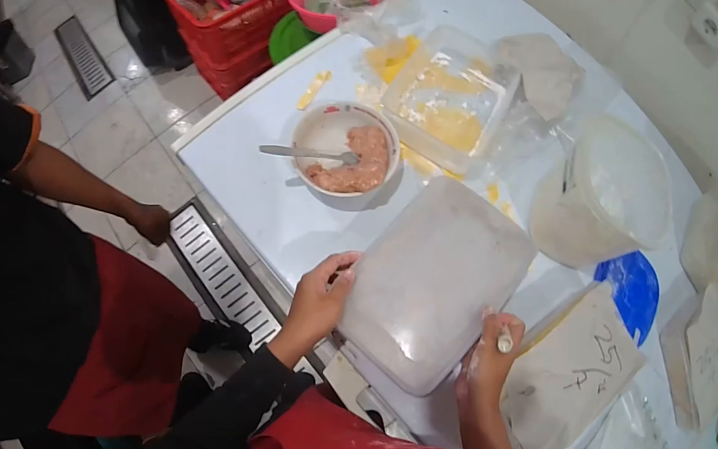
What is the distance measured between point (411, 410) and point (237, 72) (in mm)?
1382

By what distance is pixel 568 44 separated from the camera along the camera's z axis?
701mm

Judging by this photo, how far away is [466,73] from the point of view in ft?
2.106

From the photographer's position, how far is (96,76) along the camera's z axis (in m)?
1.673

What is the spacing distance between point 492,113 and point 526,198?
15.5 cm

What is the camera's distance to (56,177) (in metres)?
0.449

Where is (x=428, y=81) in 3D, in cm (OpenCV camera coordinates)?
(12.7, -24.5, 62.6)

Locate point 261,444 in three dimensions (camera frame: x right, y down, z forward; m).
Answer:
(-0.105, 0.257, 0.384)

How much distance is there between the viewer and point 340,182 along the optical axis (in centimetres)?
49.4

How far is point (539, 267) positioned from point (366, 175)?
29.9 centimetres

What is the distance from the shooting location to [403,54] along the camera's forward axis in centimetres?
65.2

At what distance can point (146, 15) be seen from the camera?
127.8cm

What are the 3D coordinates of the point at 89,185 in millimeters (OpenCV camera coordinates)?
(-433, -69, 508)

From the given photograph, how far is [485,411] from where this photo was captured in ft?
1.158

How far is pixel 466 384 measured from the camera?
0.379 metres

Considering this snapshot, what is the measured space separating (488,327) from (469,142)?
314mm
